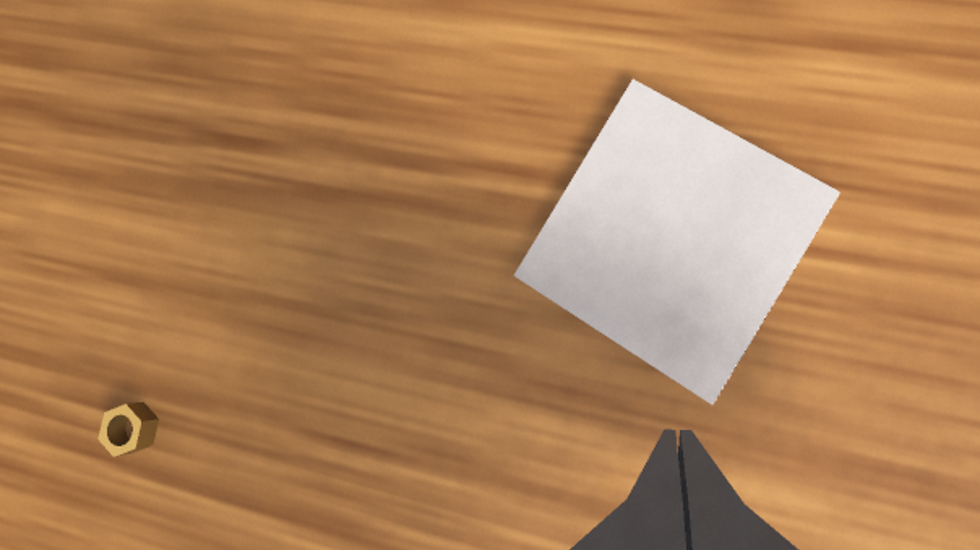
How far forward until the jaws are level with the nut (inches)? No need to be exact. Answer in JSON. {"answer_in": 2}
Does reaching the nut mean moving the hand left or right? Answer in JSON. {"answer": "left"}
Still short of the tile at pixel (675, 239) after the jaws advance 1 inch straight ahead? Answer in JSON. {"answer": true}
